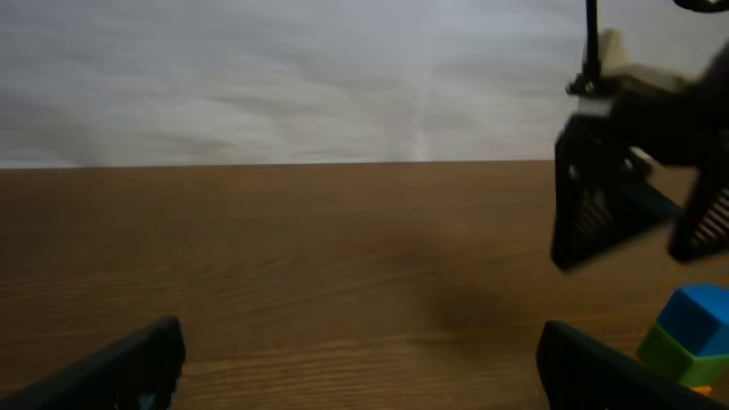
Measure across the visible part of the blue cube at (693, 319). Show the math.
Physical span ≈ 3.9 cm
Endpoints: (693, 285), (693, 353)
Span in the image = 353 - 285 = 68 px
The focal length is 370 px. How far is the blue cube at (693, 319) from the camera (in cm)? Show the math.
Distance from the camera = focal length * physical span / span in the image = 370 * 3.9 / 68 = 21.2 cm
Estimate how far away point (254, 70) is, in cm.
55.2
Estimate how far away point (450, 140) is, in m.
0.68
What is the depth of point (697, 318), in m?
0.21
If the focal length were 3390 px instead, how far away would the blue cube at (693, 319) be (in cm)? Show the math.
Distance from the camera = focal length * physical span / span in the image = 3390 * 3.9 / 68 = 194.4 cm
